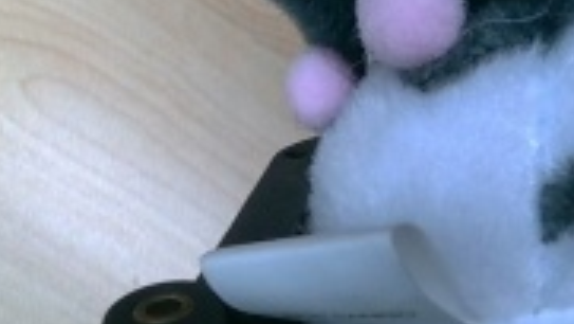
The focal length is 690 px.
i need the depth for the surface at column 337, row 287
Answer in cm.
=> 6.4cm.
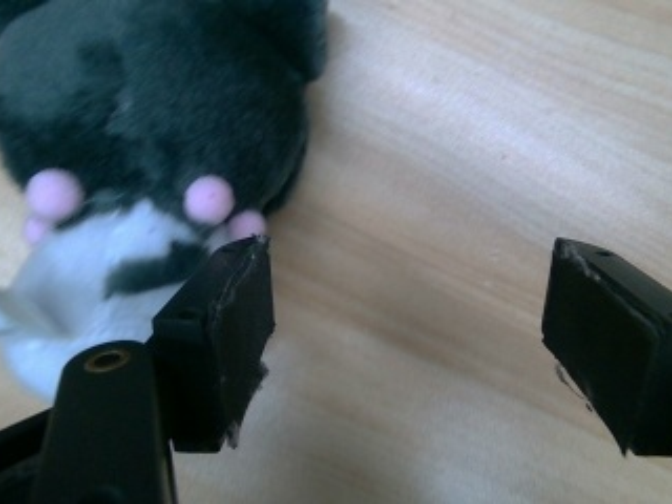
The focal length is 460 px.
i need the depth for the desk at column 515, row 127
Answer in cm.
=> 14.2cm.
